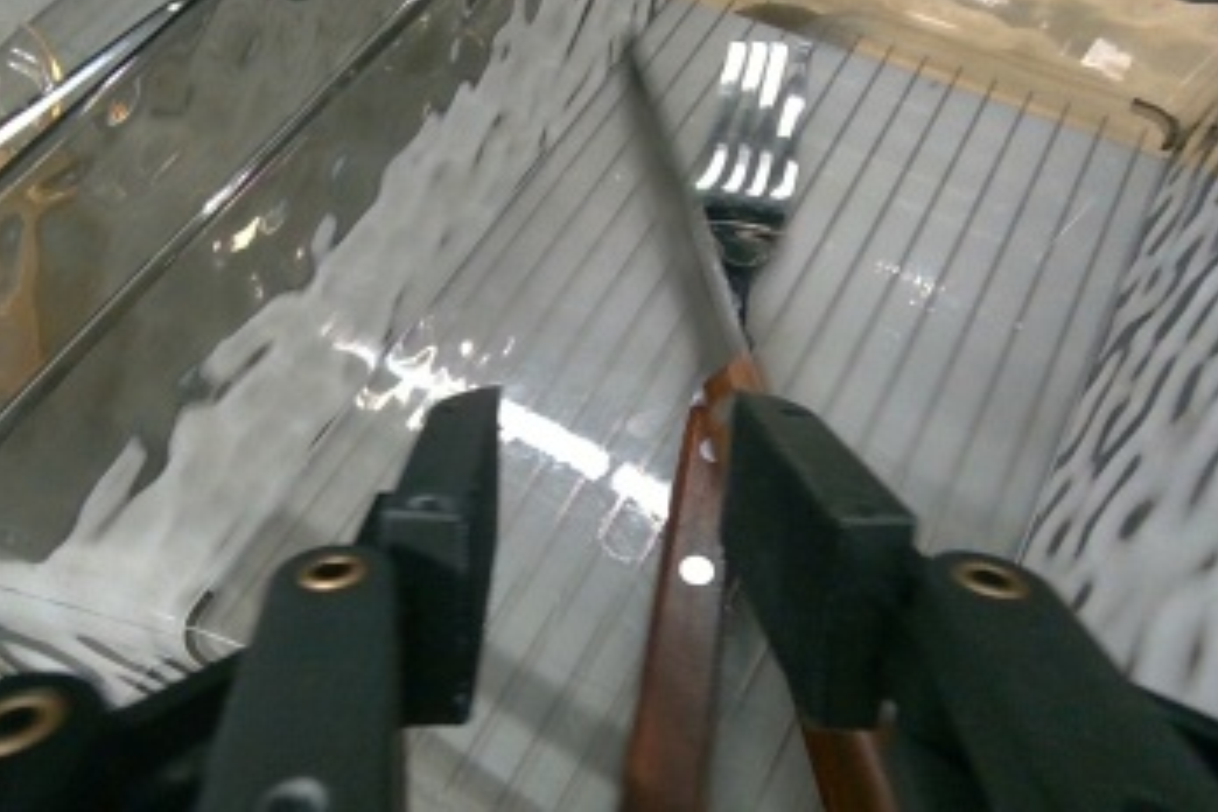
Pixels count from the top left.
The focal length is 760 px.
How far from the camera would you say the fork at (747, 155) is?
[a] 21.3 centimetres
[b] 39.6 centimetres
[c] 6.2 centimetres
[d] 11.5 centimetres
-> a
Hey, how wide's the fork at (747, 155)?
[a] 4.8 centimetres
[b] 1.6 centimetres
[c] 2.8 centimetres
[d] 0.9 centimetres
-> c
